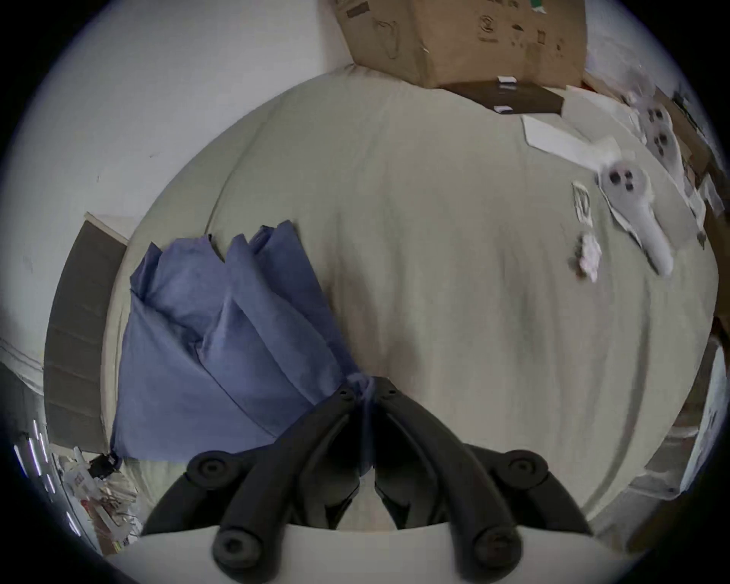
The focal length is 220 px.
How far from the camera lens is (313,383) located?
0.422 ft

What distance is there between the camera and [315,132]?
0.272 metres

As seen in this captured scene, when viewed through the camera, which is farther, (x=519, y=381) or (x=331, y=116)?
(x=331, y=116)

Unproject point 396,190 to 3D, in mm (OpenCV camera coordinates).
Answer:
(28, -90, 177)

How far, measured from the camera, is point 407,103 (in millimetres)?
245

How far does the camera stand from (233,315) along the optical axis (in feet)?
0.567

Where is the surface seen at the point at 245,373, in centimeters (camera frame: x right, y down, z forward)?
(-9.5, 6.5, 14.9)

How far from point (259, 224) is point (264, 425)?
0.199 m

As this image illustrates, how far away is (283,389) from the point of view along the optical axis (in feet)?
0.459

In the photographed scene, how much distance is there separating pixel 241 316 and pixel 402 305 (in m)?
0.140

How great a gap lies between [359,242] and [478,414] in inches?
5.71

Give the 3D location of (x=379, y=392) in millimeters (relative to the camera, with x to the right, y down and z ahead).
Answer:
(6, 45, 89)

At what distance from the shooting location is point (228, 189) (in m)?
0.287

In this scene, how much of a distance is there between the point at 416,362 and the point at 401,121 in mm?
285

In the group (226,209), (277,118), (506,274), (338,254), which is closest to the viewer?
(506,274)

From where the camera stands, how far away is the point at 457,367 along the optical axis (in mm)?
115

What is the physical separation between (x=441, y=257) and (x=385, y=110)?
0.891ft

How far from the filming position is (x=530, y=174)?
0.479 ft

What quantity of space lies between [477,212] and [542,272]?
0.221 ft

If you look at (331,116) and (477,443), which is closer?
(477,443)

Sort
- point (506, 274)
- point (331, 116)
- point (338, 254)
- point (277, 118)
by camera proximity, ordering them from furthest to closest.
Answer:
1. point (277, 118)
2. point (331, 116)
3. point (338, 254)
4. point (506, 274)

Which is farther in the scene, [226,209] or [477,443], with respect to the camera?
[226,209]

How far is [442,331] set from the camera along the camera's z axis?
0.410 ft
